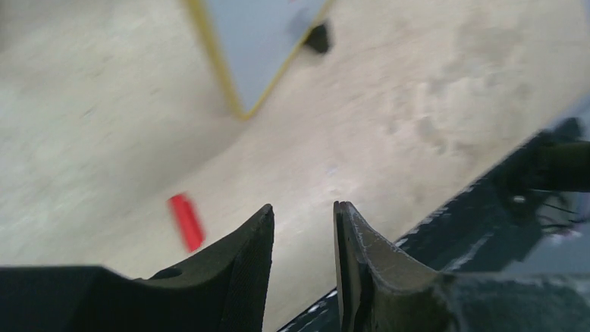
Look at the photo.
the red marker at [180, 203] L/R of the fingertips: left
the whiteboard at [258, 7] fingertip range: 10.0 cm
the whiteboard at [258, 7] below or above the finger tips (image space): above
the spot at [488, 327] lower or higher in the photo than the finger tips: lower
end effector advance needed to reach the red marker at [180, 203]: 4.7 cm
